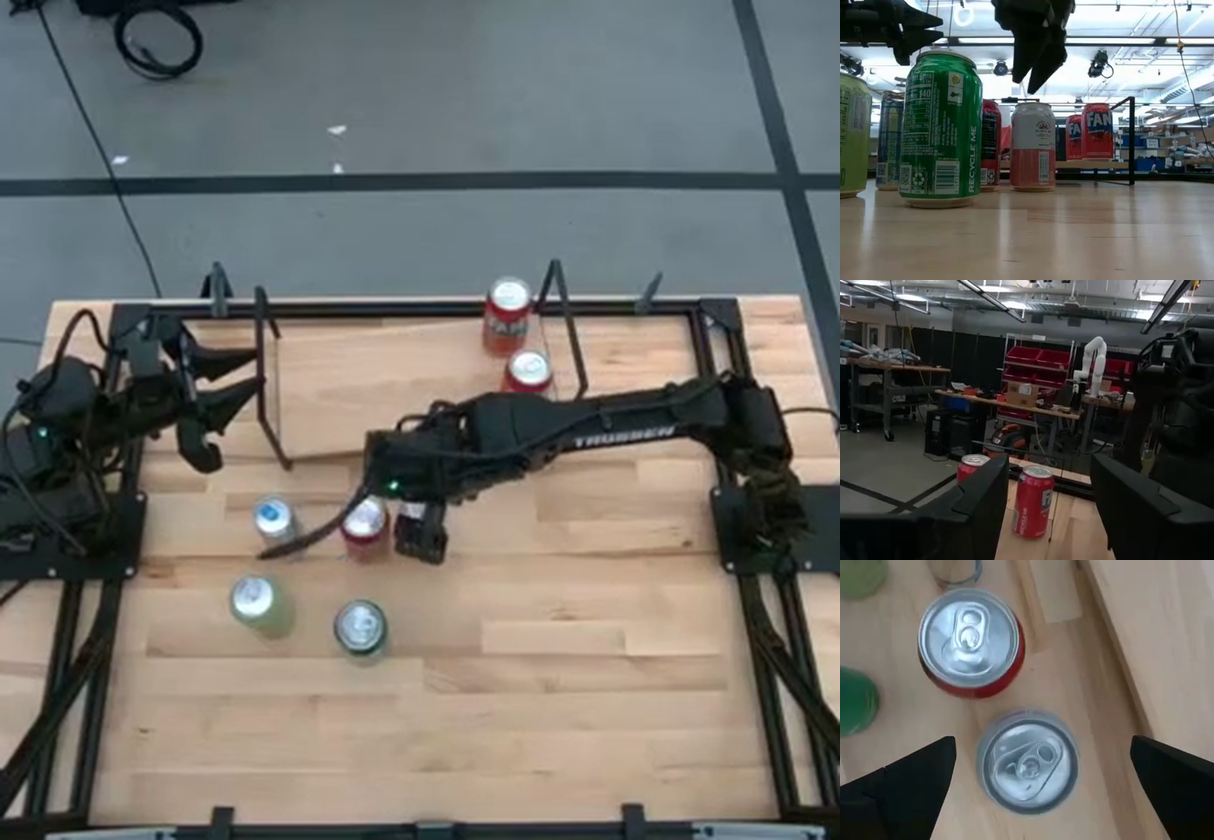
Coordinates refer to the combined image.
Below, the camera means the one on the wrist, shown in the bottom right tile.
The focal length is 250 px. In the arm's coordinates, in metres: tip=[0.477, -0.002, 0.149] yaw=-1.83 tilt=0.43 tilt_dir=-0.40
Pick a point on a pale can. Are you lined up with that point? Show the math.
Pale can: at (1028, 760)
Going straight down, the gripper lands at: (1036, 738)
Error right in the picture ≈ -0.006 m
Error up in the picture ≈ -0.013 m
Picture right, in the arm's axes = (cos(yaw), sin(yaw)) = (cos(-1.83), sin(-1.83)) = (-0.256, -0.967)
Picture up, in the arm's axes = (-sin(yaw), cos(yaw)) = (0.967, -0.256)
Move = error right * picture right + error up * picture up = -0.006 * (-0.256, -0.967) + (-0.013) * (0.967, -0.256) = (-0.011, 0.009) m
Goal = tip + move = (0.477, -0.002) + (-0.011, 0.009) = (0.466, 0.007) m
Length of the move = sqrt((-0.011)^2 + 0.009^2) = 0.014 m
Lined up (within 0.02 m)? 0.014 < 0.02, so yes
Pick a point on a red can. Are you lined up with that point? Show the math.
Red can: at (971, 641)
Going straight down, the gripper lands at: (1036, 738)
Error right in the picture ≈ -0.036 m
Error up in the picture ≈ 0.050 m
Picture right, in the arm's axes = (cos(yaw), sin(yaw)) = (cos(-1.83), sin(-1.83)) = (-0.256, -0.967)
Picture up, in the arm's axes = (-sin(yaw), cos(yaw)) = (0.967, -0.256)
Move = error right * picture right + error up * picture up = -0.036 * (-0.256, -0.967) + 0.050 * (0.967, -0.256) = (0.058, 0.022) m
Goal = tip + move = (0.477, -0.002) + (0.058, 0.022) = (0.535, 0.020) m
Length of the move = sqrt(0.058^2 + 0.022^2) = 0.062 m
Lined up (within 0.02 m)? 0.062 >= 0.02, so no
